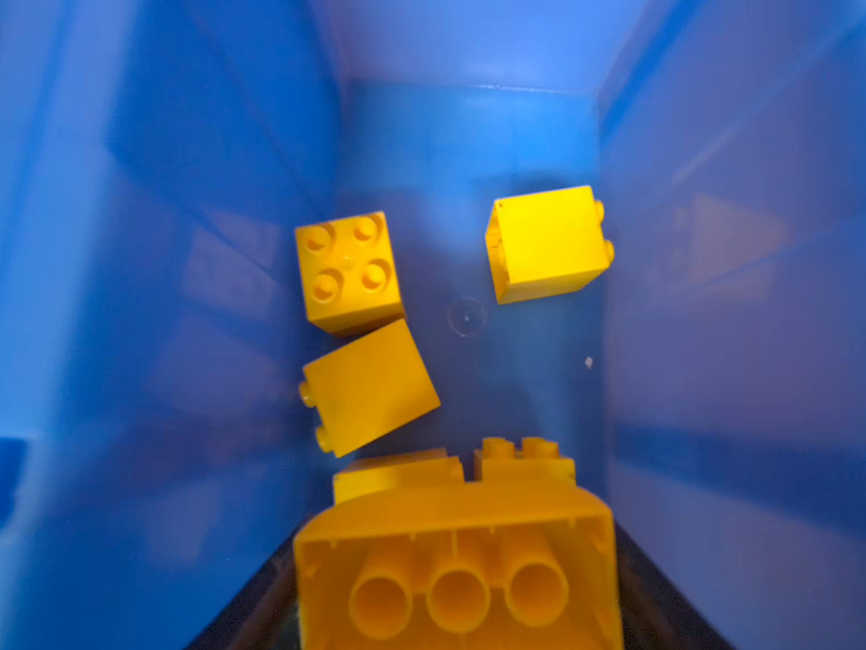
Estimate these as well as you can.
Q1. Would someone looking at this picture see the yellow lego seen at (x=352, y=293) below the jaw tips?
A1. No

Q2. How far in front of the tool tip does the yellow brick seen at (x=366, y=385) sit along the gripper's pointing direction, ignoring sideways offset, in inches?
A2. About 1.7 inches

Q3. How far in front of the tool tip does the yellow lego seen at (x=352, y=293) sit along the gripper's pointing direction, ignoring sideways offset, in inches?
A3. About 2.2 inches

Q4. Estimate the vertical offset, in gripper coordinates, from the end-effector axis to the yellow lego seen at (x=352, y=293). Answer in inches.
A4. 1.6 inches up

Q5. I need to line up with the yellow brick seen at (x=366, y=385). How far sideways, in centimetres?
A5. 3.0 centimetres to the left

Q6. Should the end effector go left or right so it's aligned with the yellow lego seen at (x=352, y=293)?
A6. Left

